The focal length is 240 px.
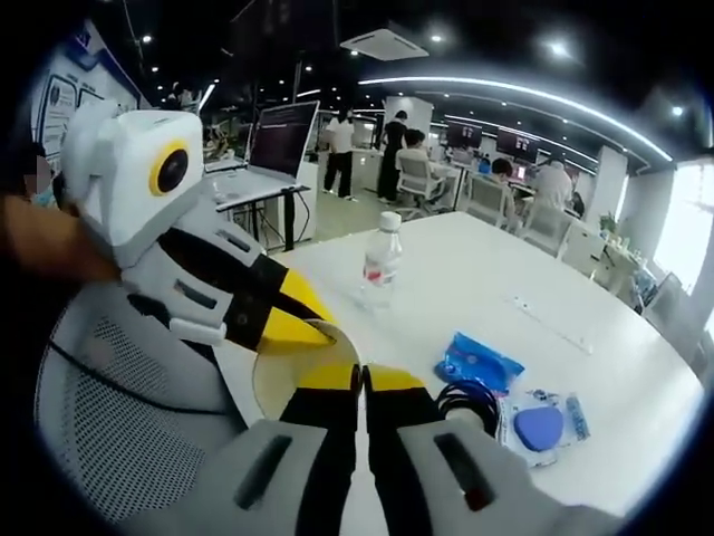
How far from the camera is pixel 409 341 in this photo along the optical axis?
36.9 centimetres

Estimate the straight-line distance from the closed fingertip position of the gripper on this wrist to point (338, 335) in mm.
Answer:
30

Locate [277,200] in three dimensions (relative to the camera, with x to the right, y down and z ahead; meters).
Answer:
(-0.714, -0.535, 1.874)

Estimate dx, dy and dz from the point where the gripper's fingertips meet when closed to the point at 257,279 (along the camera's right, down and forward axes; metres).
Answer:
(-0.076, -0.045, 0.009)

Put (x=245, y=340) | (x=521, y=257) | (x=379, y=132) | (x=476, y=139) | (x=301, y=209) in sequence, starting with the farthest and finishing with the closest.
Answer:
(x=379, y=132)
(x=476, y=139)
(x=301, y=209)
(x=521, y=257)
(x=245, y=340)

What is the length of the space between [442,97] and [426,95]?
0.406 m

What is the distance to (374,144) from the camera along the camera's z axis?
17.675ft

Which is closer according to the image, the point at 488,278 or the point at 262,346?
the point at 262,346

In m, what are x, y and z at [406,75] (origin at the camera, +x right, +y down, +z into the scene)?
(0.940, -3.863, 3.645)

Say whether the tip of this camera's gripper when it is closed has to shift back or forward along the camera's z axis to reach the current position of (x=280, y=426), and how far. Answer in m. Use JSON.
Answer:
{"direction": "back", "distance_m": 0.074}

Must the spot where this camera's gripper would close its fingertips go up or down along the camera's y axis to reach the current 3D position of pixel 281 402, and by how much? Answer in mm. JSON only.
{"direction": "down", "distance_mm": 33}

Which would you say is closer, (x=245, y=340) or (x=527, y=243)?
(x=245, y=340)

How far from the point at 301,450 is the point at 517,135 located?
11.360 ft

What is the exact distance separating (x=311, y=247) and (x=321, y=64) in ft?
16.963

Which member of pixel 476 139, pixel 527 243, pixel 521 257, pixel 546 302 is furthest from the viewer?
pixel 476 139

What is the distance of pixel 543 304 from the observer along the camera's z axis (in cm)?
49.0

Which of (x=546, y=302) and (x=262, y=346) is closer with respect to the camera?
(x=262, y=346)

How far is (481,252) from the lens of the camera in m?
0.717

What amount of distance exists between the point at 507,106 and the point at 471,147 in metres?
2.503

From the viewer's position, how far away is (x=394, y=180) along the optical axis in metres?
3.508

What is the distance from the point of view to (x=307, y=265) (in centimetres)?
53.2

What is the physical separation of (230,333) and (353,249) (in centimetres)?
52.3

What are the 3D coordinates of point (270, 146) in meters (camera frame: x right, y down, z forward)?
(-0.298, -0.384, 0.669)

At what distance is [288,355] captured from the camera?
0.140 metres

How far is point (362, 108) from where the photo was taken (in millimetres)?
5296

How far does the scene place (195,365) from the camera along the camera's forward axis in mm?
221

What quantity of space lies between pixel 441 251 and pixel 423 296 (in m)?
0.249
